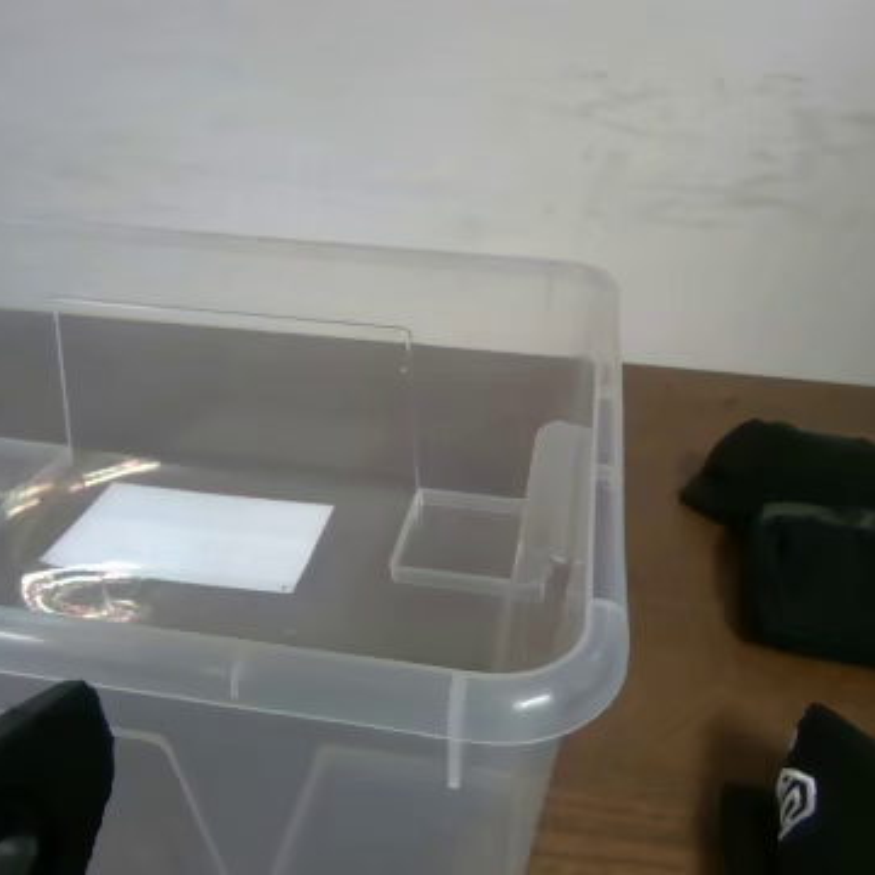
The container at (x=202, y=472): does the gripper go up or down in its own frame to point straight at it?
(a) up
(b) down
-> b
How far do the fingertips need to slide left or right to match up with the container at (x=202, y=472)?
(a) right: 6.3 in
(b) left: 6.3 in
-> b
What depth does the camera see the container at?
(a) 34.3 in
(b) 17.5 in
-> b
